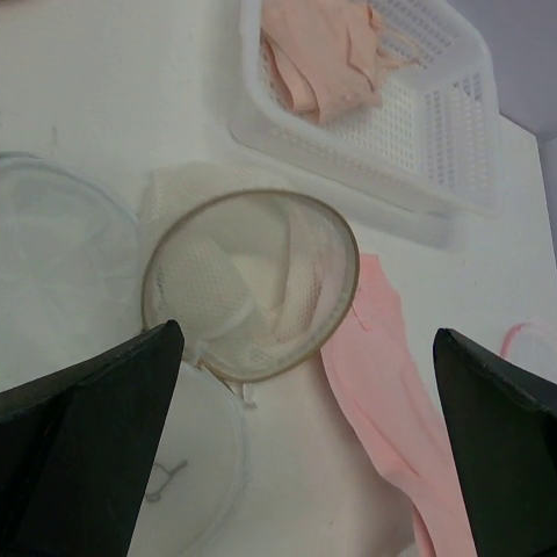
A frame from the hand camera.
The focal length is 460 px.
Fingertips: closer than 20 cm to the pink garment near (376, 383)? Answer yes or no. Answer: No
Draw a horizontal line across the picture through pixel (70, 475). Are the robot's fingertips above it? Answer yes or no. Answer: Yes
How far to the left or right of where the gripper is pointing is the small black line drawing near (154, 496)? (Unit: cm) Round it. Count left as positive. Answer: 12
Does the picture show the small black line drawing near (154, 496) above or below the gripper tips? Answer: Below
